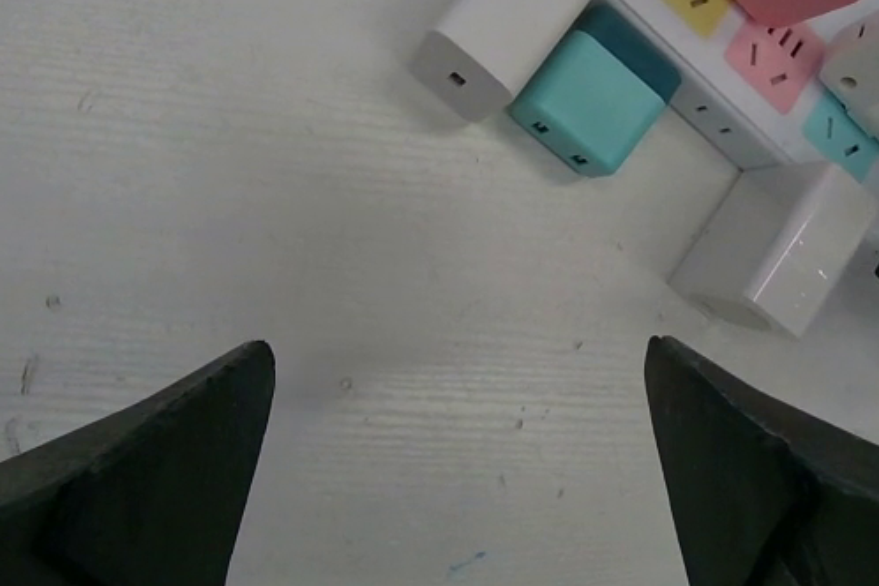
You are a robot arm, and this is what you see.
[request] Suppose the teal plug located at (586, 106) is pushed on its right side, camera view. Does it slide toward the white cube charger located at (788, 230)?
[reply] no
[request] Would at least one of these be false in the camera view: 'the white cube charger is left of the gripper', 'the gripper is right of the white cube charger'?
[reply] yes
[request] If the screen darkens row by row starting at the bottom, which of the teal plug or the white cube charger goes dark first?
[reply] the white cube charger
